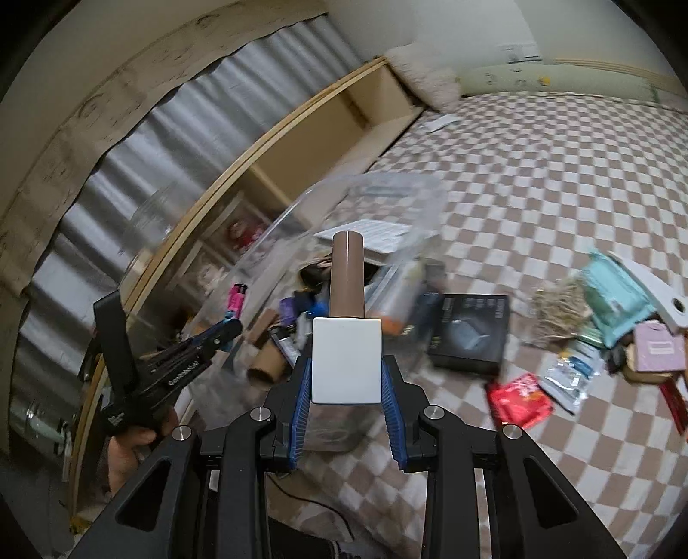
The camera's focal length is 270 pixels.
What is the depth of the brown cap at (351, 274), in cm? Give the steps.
Real span ≈ 1.7 cm
Endpoints: (331, 274), (364, 274)
Apparent span = 364 − 331 = 33 px
Distance from the camera = focal length × real span ÷ apparent span = 270 × 1.7 ÷ 33 = 13.9 cm
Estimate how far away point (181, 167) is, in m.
0.69
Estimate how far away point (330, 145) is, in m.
0.96
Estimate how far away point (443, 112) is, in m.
0.80
